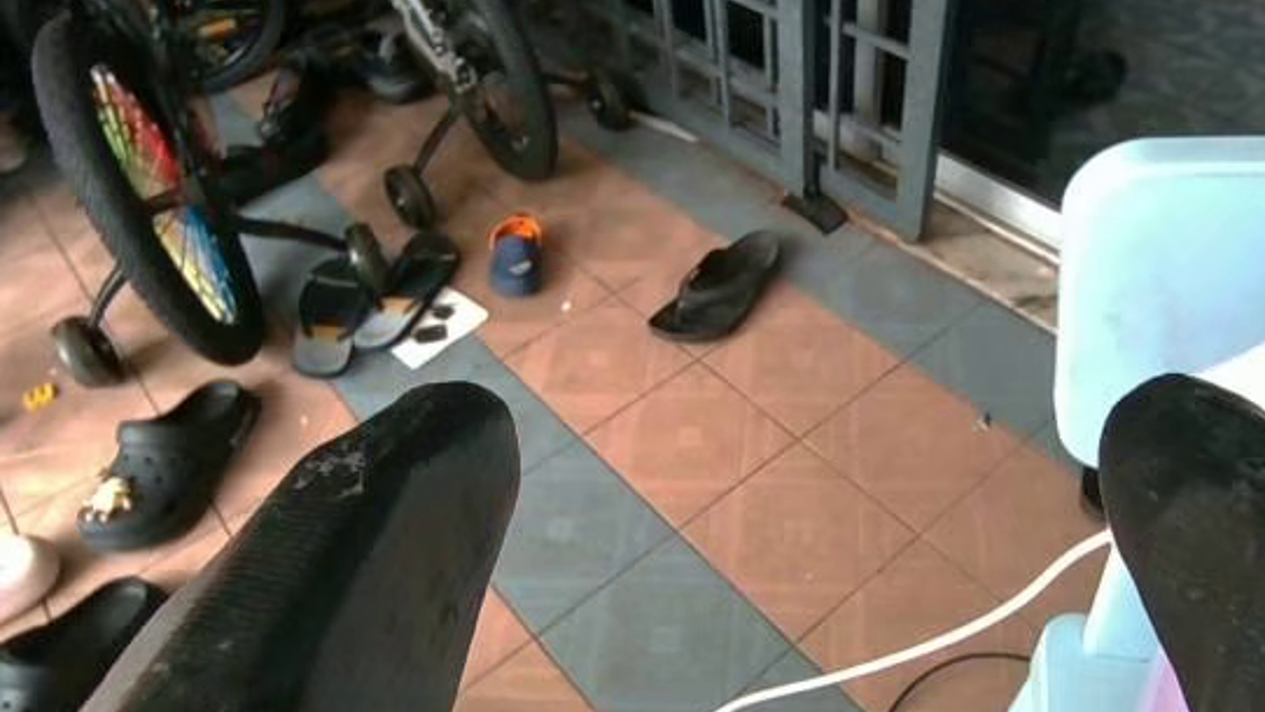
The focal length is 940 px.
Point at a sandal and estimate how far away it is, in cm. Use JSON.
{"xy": [152, 493], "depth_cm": 103.6}
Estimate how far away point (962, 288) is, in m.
1.25
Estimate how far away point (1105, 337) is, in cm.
44.5
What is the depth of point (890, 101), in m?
1.27
